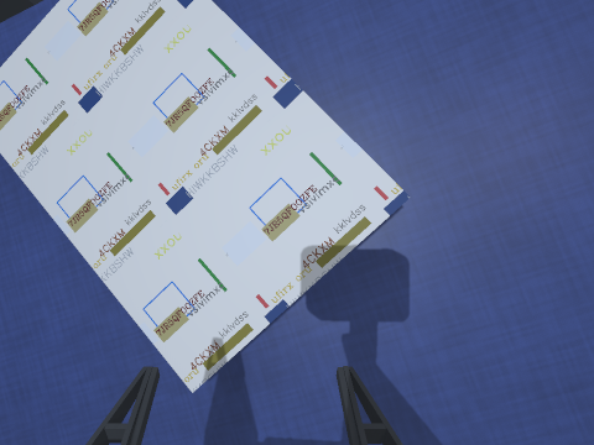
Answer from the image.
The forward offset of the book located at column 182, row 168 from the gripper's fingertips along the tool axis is 0.115 m.
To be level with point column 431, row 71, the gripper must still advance 0.152 m.
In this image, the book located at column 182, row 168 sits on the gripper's left.
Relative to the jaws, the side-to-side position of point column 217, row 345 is 0.020 m to the left.
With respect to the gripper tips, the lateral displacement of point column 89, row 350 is 0.113 m to the left.
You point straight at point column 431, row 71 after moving 0.105 m to the right and 0.076 m up.
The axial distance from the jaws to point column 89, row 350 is 0.087 m.
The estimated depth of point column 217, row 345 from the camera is 0.209 m.
